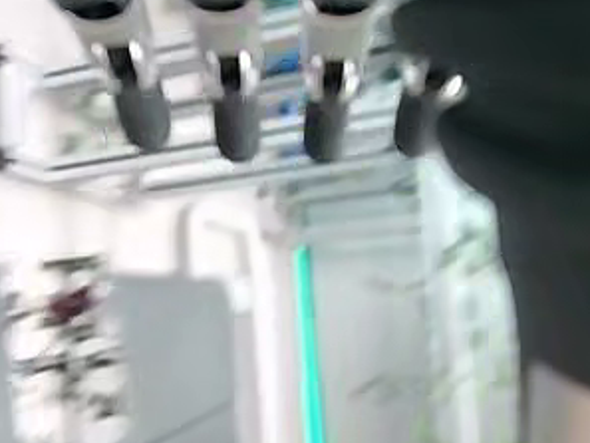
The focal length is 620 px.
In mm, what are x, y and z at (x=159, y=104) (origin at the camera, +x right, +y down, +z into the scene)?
(-33, -28, 163)

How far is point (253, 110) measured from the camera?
0.563 ft

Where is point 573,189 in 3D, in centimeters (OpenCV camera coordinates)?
(2.7, -0.3, 6.1)

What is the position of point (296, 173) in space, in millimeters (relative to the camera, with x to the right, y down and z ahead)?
(5, -90, 1254)

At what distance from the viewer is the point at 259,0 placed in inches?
5.68

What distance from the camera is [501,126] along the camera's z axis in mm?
69

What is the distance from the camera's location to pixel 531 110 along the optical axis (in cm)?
6.4

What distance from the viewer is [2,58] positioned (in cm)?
103.0

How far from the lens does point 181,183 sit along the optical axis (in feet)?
4.441

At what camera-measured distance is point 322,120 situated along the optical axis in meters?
0.170

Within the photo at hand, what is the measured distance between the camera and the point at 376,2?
13.3cm

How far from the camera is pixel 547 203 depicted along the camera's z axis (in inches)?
2.51
